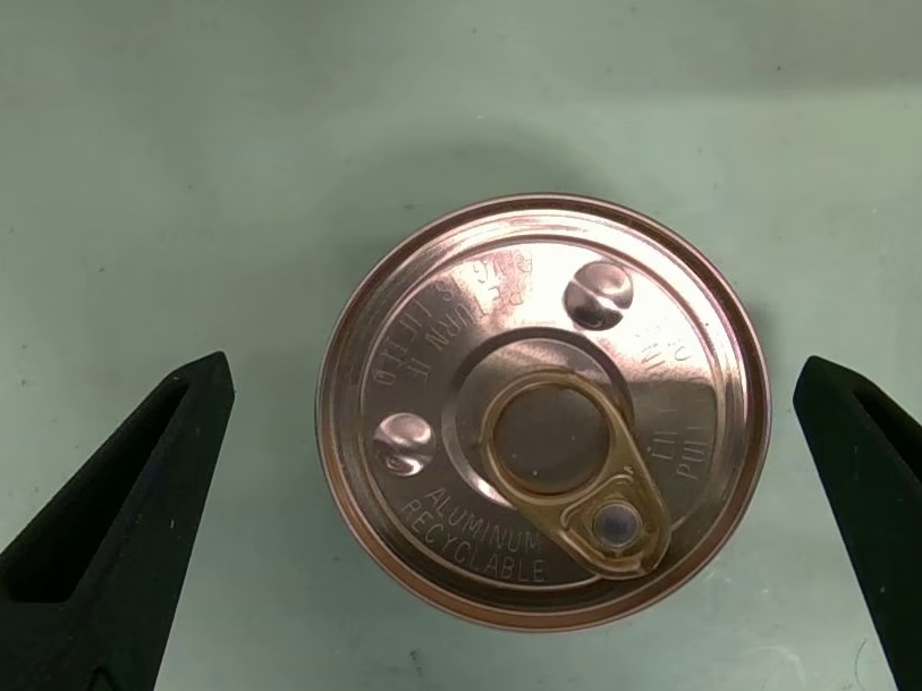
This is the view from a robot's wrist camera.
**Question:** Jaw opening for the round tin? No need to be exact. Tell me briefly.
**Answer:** The physical width of the round tin comes out to 71 mm.

